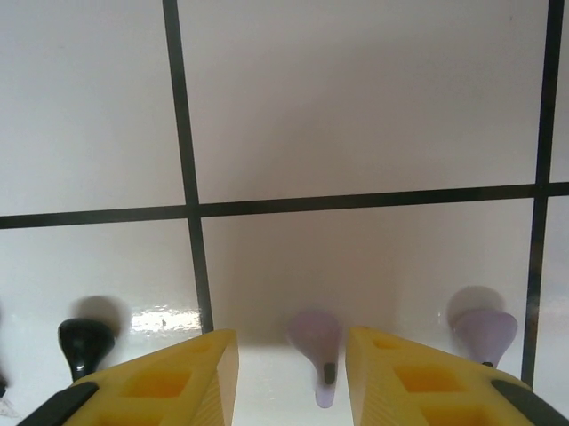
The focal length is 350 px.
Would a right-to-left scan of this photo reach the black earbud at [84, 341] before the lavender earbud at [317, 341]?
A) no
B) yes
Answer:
A) no
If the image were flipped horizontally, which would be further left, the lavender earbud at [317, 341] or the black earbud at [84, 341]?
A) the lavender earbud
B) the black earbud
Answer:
A) the lavender earbud
